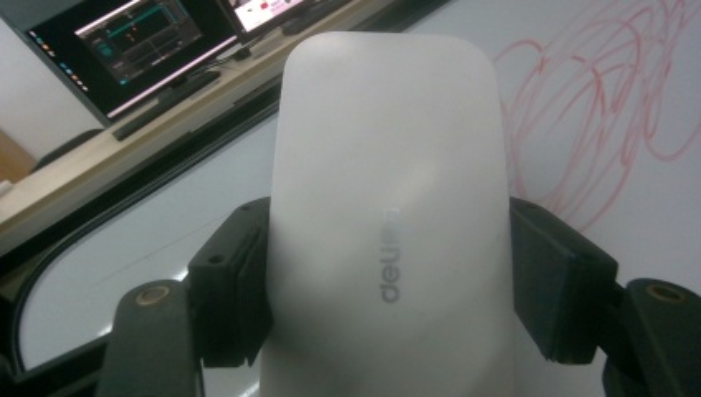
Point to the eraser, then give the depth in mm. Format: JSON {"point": [389, 217], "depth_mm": 89}
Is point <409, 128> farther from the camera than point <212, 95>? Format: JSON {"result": false}
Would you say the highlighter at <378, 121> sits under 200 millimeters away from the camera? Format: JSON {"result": null}
